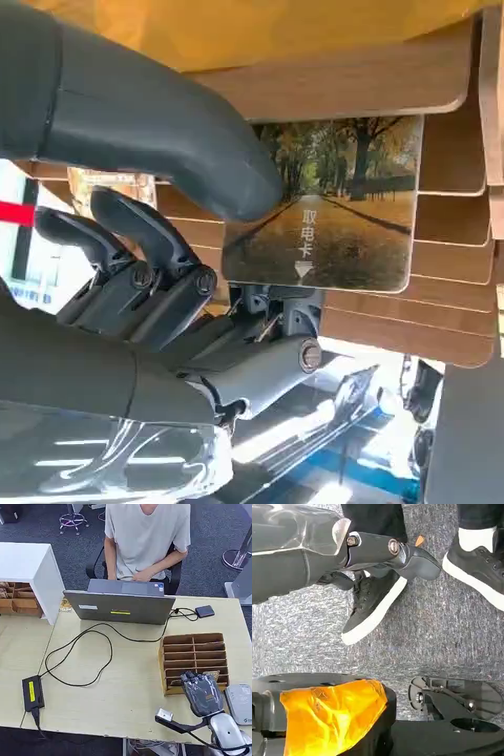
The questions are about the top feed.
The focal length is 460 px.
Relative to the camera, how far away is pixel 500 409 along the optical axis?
11.23 inches

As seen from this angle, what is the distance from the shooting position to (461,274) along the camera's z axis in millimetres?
162

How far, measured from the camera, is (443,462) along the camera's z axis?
28.7cm

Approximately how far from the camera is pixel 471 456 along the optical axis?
28.2 centimetres

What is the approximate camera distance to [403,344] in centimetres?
22.9

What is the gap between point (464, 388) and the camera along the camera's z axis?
0.30 metres
